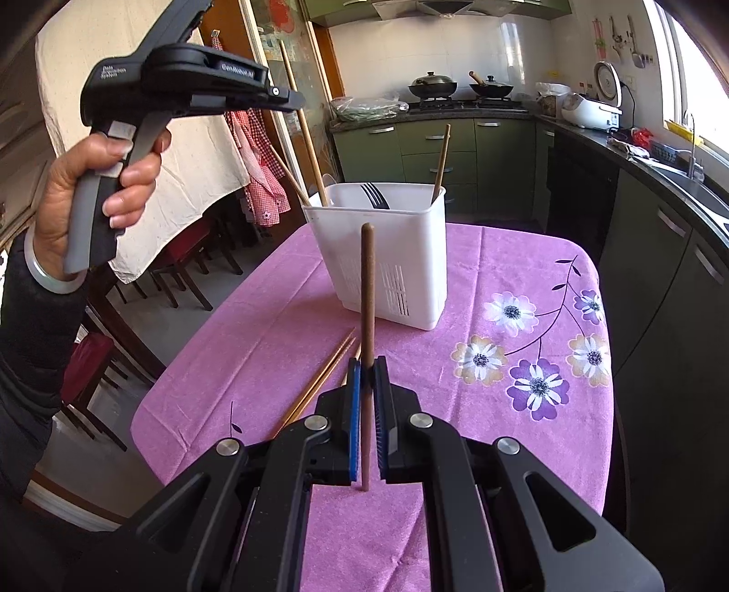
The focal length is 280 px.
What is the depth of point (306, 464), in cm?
6.7
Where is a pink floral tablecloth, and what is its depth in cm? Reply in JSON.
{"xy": [501, 273], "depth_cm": 37.3}
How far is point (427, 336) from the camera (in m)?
0.323
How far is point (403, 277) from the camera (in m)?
0.283
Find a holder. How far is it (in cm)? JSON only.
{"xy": [387, 259], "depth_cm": 27.5}
